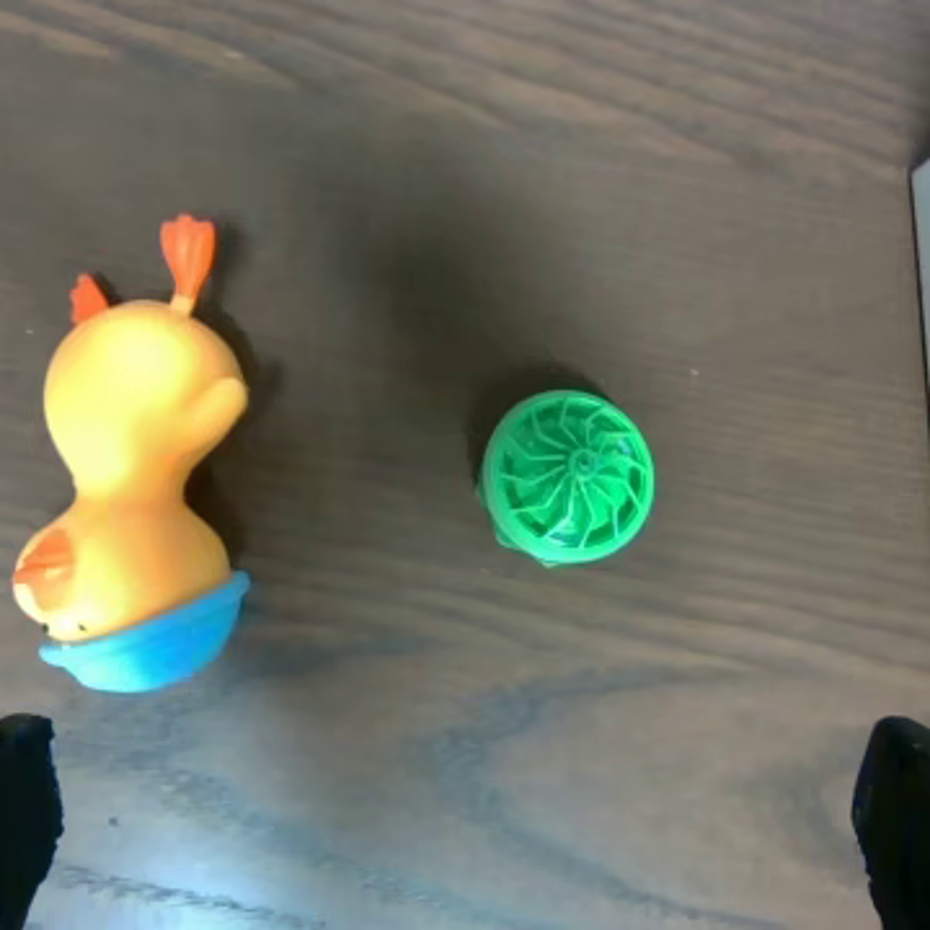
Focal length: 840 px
Question: Does nudging the ridged green ball at 569,476 on its left side, as the camera sees it, move it closer or farther, relative to the yellow duck at 130,505?
Answer: Farther

Question: Seen from the camera, in which direction would pushing the yellow duck at 130,505 sideways first bring it nearer to the ridged green ball at 569,476: right or left?
Answer: Right

